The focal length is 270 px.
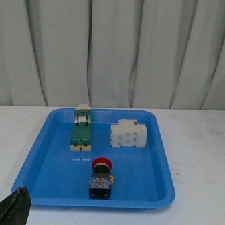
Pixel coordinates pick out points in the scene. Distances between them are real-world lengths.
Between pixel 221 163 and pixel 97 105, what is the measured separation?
0.348 m

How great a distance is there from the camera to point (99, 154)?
56.1 cm

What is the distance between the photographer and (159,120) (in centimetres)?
70.9

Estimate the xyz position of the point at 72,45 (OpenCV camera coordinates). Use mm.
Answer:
(-95, -159, 649)

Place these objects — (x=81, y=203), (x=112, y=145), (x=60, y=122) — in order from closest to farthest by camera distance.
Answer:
(x=81, y=203) < (x=112, y=145) < (x=60, y=122)

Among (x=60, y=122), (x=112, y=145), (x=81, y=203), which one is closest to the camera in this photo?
(x=81, y=203)

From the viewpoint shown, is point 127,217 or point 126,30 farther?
point 126,30

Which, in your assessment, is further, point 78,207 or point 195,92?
point 195,92

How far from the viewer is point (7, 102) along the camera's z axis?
73.2cm

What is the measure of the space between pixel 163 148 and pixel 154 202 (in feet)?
0.512

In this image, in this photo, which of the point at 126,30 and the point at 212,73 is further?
the point at 212,73

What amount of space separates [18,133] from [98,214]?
1.029 ft

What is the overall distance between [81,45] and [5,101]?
0.873 feet

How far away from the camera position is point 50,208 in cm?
42.4

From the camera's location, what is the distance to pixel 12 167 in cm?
51.5

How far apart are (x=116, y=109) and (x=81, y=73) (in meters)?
0.127

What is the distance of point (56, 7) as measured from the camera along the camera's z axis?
604 mm

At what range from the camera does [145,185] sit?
1.576 ft

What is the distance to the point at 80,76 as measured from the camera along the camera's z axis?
0.692m

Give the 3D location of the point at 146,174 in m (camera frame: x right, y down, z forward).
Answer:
(0.065, 0.120, 0.506)

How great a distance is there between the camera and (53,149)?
0.576 meters

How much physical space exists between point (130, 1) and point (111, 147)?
1.033 feet

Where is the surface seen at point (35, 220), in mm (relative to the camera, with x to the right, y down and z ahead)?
(-120, 168, 400)
